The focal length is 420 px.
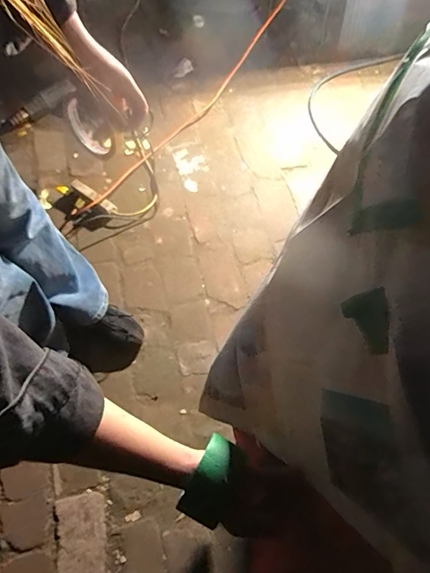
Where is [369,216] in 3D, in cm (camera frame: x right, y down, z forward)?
(11.8, -5.3, 31.9)

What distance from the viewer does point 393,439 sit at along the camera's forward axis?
263 millimetres

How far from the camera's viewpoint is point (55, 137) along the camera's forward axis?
145.9 cm

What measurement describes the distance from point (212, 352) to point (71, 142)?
888mm

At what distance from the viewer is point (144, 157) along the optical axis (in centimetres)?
141.1

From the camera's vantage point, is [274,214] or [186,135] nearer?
[274,214]

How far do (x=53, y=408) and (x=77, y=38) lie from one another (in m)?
0.381

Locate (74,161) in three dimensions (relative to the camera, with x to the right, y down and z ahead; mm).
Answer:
(-468, -415, 1401)

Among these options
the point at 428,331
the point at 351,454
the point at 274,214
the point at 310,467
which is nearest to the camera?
the point at 428,331

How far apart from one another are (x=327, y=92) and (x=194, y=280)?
0.956 metres

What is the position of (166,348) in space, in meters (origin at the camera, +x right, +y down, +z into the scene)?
(-0.129, 0.166, 1.125)

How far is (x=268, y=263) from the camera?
1.247 metres

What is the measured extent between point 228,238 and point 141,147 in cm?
45.8

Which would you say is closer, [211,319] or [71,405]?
[71,405]

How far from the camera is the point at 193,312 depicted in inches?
45.99

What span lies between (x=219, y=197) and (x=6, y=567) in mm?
1097

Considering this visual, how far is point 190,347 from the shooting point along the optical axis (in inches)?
44.14

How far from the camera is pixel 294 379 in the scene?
44.2 cm

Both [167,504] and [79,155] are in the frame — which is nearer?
[167,504]

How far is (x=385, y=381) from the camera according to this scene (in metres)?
0.272

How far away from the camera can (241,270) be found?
48.89 inches

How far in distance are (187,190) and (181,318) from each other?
1.498 ft

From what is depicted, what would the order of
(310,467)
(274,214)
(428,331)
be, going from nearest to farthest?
(428,331) → (310,467) → (274,214)
